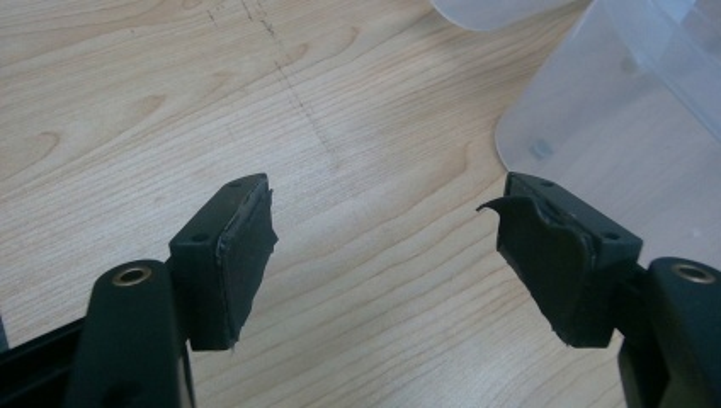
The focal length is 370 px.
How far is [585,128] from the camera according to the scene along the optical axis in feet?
0.488

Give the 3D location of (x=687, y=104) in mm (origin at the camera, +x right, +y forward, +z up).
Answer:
(97, 108, 30)

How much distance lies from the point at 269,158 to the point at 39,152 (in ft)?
0.347

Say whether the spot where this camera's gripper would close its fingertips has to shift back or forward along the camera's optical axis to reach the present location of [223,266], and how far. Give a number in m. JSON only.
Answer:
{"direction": "back", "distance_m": 0.038}

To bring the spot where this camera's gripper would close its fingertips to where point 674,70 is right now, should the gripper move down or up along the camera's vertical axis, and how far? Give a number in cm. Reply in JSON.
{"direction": "up", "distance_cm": 4.2}

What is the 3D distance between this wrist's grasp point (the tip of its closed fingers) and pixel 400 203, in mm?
75

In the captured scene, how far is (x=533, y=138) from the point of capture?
0.583ft

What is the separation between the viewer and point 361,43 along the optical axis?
0.218m

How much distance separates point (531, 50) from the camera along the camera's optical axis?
0.234 metres

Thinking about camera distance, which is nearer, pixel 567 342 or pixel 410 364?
pixel 567 342

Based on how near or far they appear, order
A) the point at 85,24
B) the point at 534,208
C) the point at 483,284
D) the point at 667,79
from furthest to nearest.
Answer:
1. the point at 85,24
2. the point at 483,284
3. the point at 667,79
4. the point at 534,208

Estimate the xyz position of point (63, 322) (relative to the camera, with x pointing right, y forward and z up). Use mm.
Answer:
(-121, 149, -48)

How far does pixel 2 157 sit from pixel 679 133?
0.272 metres

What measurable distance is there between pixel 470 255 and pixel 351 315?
6.5 centimetres

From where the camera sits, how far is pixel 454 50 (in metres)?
0.226

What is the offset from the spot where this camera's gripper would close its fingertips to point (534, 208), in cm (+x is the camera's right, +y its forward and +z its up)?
(3.3, -2.1, 0.1)

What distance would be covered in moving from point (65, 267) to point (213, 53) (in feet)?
0.421

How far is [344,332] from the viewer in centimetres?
16.1

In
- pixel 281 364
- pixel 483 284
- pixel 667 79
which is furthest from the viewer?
pixel 483 284

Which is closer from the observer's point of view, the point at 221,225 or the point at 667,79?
the point at 221,225

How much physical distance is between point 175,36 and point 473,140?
175 mm

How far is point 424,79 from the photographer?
215 millimetres

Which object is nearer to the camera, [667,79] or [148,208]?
[667,79]

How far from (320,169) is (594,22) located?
12.6 centimetres

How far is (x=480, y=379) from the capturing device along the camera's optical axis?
0.161 m

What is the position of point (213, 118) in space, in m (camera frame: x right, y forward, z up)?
(-0.076, 0.189, 0.044)

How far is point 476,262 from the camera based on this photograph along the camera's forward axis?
17.9cm
